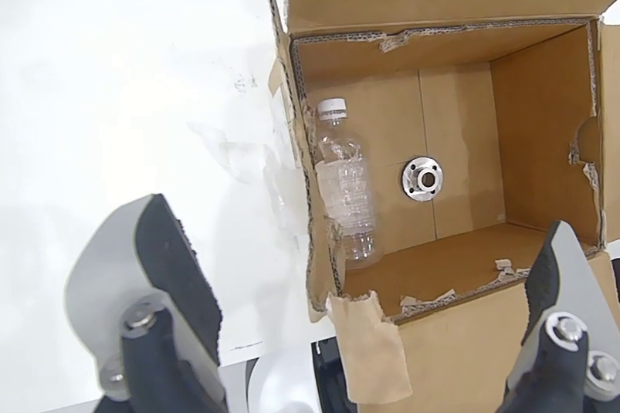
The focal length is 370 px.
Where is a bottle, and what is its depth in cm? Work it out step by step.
Location: (341, 170)
Edges: (329, 99), (359, 267)
Size in pixels = √((359 − 329)² + (267 − 99)²) = 171 px
Real size ≈ 18.6 cm
Depth = focal length × real size / size in pixels = 370 × 18.6 / 171 = 40.2 cm
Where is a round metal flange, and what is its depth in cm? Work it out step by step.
Location: (424, 173)
Edges: (422, 157), (422, 201)
Size in pixels = 201 − 157 = 44 px
Real size ≈ 5.6 cm
Depth = focal length × real size / size in pixels = 370 × 5.6 / 44 = 47.1 cm
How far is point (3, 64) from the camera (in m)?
0.323
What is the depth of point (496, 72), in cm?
48.5
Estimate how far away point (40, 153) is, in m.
0.343
